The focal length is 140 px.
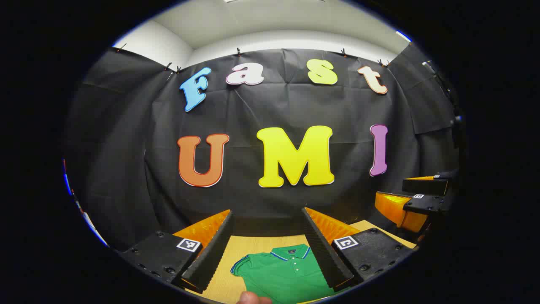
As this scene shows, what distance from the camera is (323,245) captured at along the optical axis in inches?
2.73

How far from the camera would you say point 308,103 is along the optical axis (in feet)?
2.073

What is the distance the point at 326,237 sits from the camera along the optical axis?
3.12 inches

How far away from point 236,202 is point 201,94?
2.418 feet

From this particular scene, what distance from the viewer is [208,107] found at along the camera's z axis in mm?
670

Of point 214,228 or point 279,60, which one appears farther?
point 279,60

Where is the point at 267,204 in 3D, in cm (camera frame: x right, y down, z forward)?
(-0.8, 25.6, 57.4)

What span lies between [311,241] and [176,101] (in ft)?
3.378

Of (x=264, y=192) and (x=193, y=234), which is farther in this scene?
(x=264, y=192)

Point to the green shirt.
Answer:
[287, 272]

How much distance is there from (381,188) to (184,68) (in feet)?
5.498

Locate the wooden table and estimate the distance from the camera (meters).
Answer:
(253, 245), 0.516 meters

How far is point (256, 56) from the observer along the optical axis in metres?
0.692

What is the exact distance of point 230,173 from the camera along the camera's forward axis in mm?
603

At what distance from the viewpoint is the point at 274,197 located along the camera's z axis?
577 mm

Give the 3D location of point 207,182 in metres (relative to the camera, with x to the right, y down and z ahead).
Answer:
(-0.303, 0.155, 0.601)

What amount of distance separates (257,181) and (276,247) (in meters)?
0.383

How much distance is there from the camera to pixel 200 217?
577 millimetres
